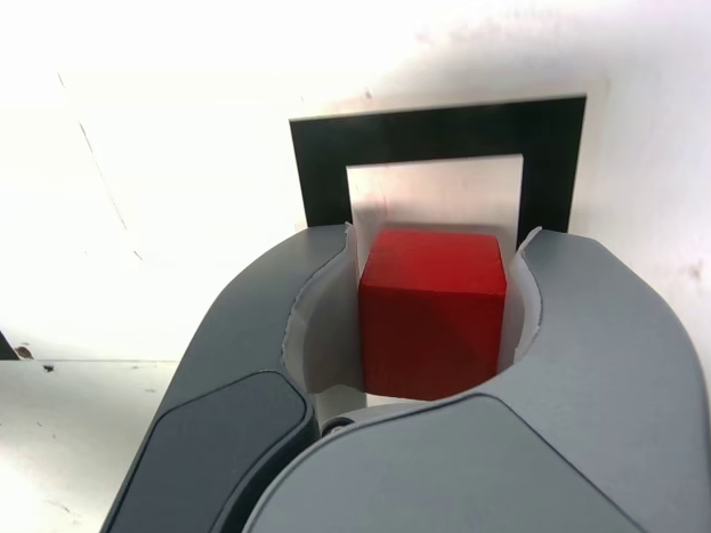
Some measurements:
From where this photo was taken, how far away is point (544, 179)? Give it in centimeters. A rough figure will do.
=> 16 cm
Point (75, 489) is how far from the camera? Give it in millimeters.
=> 293 mm
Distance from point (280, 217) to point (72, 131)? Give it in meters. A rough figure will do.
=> 0.08 m
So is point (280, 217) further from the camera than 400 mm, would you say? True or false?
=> False
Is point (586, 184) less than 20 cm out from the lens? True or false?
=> True
